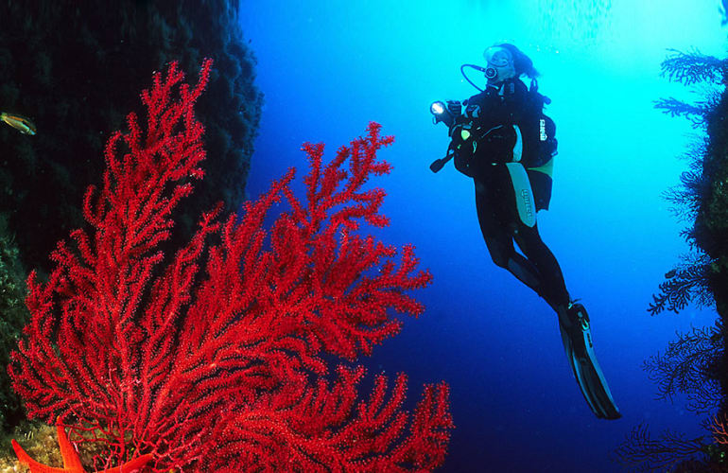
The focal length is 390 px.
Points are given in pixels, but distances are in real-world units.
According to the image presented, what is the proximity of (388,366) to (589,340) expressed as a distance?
1791 cm

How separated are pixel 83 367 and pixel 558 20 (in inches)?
1489

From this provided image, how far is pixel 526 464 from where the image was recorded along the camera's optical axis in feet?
63.0

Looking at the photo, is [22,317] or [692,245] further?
[692,245]

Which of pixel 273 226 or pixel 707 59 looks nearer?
pixel 273 226

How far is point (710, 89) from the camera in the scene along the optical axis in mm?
5453

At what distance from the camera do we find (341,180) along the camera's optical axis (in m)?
2.59

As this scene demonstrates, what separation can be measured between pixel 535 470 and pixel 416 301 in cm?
2140

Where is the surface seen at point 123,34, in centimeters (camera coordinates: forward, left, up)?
(423, 258, 217)

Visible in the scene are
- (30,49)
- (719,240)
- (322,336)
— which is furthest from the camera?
(719,240)

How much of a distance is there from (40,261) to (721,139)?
23.5 feet

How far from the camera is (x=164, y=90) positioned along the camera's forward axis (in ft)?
8.79

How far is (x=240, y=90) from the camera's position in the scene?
5781 millimetres

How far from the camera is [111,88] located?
4105 mm

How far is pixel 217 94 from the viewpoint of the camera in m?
5.30

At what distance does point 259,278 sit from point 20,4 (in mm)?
3479

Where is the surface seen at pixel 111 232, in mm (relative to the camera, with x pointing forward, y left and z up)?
(2553, 1640, 28)

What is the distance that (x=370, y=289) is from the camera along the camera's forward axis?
2.38m

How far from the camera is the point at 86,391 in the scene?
2305 millimetres

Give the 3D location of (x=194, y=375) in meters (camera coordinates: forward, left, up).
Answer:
(2.27, 0.98, -0.80)

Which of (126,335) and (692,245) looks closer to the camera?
(126,335)

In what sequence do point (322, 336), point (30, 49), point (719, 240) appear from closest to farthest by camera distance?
point (322, 336) → point (30, 49) → point (719, 240)

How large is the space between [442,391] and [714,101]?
17.2 ft
